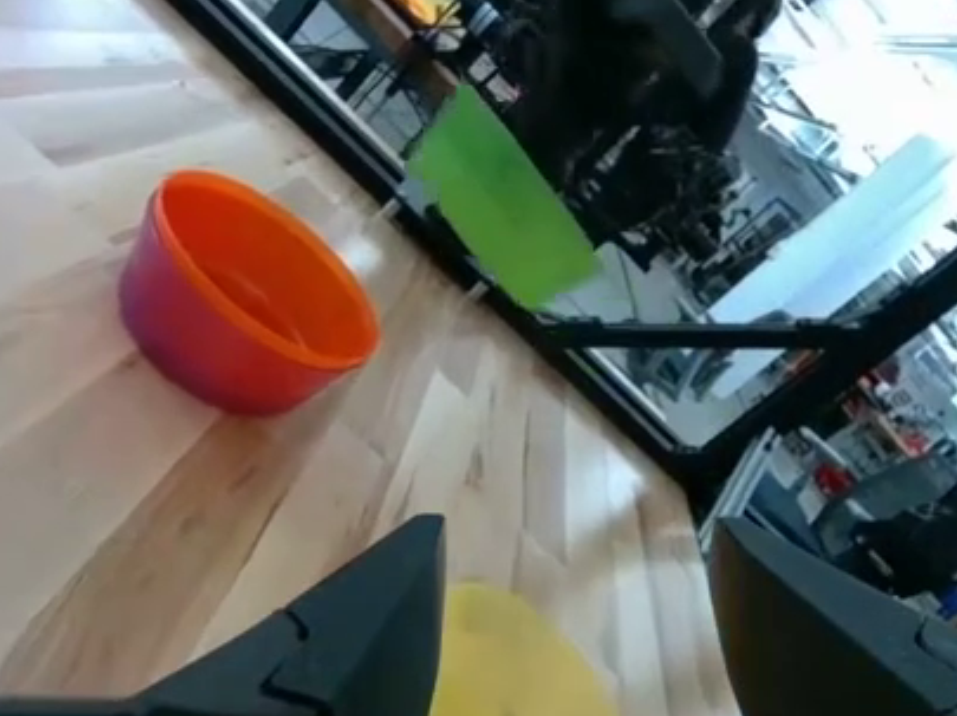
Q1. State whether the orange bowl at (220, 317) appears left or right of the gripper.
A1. Left

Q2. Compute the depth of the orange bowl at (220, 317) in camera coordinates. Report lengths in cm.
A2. 30.8 centimeters

